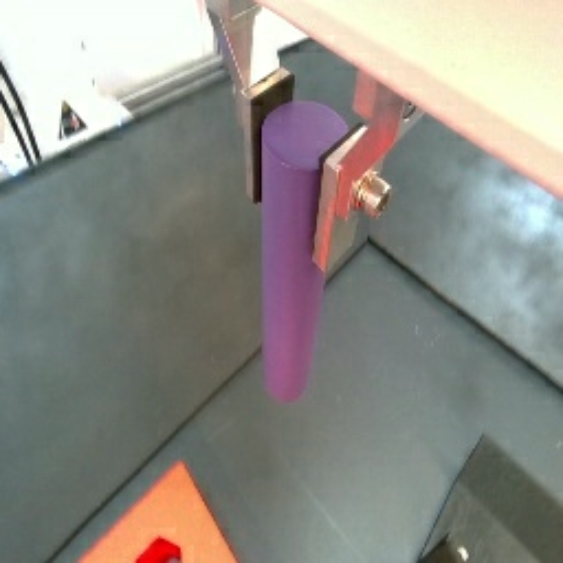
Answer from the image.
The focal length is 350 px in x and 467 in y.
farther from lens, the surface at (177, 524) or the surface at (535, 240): The surface at (535, 240)
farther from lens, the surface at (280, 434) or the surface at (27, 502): The surface at (280, 434)
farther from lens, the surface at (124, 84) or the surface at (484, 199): The surface at (124, 84)
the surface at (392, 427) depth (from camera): 34.5 centimetres
